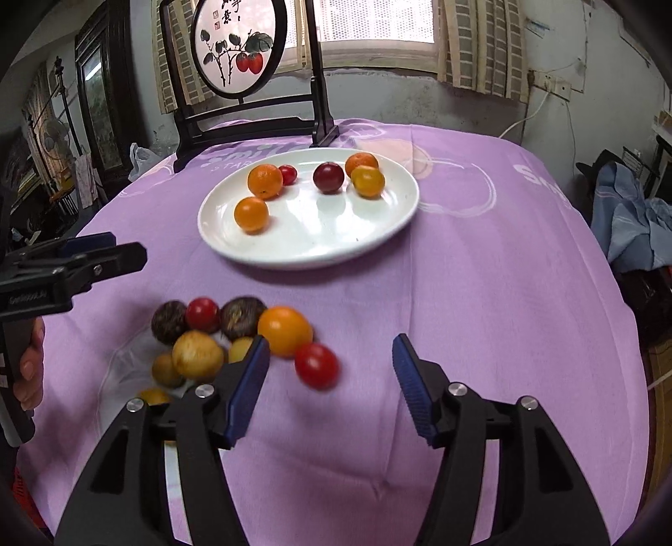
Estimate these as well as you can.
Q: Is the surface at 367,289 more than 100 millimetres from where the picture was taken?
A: Yes.
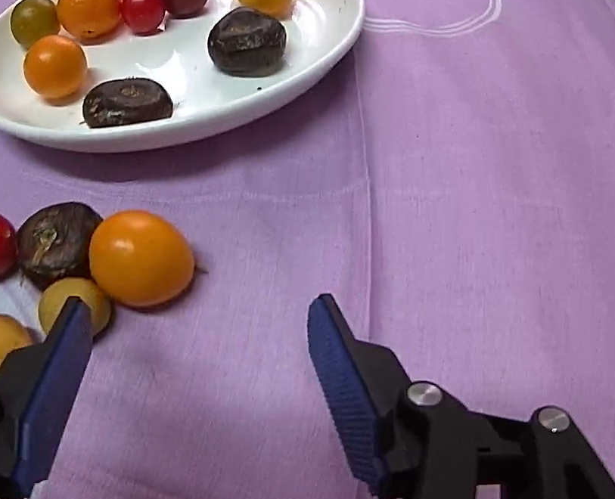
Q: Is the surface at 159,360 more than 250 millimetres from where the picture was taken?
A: No.
